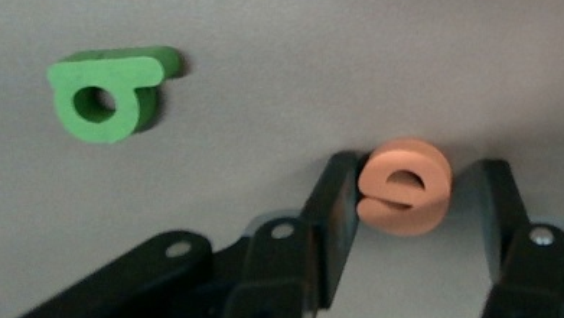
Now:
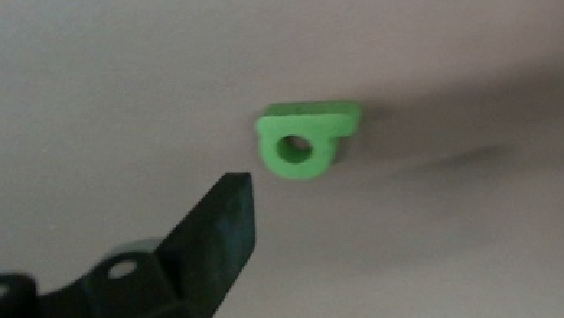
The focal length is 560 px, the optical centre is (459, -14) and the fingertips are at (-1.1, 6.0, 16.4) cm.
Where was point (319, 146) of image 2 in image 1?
[123, 99]
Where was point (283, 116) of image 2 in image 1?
[79, 62]
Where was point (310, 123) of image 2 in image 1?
[112, 70]
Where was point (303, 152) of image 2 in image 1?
[108, 109]
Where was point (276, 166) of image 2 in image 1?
[74, 127]
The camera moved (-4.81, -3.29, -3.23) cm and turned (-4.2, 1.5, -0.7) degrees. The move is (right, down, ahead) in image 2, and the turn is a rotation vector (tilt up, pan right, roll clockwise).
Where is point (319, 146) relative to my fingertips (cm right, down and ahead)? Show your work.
Same point in image 1: (123, 99)
Lens distortion: small
With the camera's turn undone = (123, 99) rotated by (4.2, -1.5, 0.7) degrees = (106, 54)
Shift in x = 106 - 319 = -213 px
Pixels from centre = 106 - 459 = -353 px
Depth = (focal length * move right - pixels from centre * move ahead) / shift = (560 * (-4.81) - (-353) * (-3.23)) / (-213) = (-2693.6 - 1140.19) / (-213) = -3833.79 / (-213) = 18.0 cm
Right of the camera = (x - centre x) * depth / focal length = (319 - 459) * 18.0 / 560 = -4.5 cm
Down from the camera = (y - centre y) * depth / focal length = (146 - (-14)) * 18.0 / 560 = 5.1 cm
Offset = (right, down, depth) - fingertips = (-4.5, 5.1, 18.0) - (-1.1, 6.0, 16.4) = (-3.4, -0.9, 1.6) cm
Is that point where the fingertips would close? no
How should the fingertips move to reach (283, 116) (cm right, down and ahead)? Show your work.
Same point in image 1: (79, 62)
Lens distortion: small
With the camera's turn undone = (79, 62) rotated by (4.2, -1.5, 0.7) degrees = (59, 17)
Shift in x = 59 - 283 = -224 px
Pixels from centre = 59 - 459 = -400 px
Depth = (focal length * move right - pixels from centre * move ahead) / shift = (560 * (-4.81) - (-400) * (-3.23)) / (-224) = (-2693.6 - 1292) / (-224) = -3985.6 / (-224) = 17.8 cm
Right of the camera = (x - centre x) * depth / focal length = (283 - 459) * 17.8 / 560 = -5.6 cm
Down from the camera = (y - centre y) * depth / focal length = (116 - (-14)) * 17.8 / 560 = 4.1 cm
Offset = (right, down, depth) - fingertips = (-5.6, 4.1, 17.8) - (-1.1, 6.0, 16.4) = (-4.5, -1.9, 1.4) cm
Is that point where the fingertips would close? no
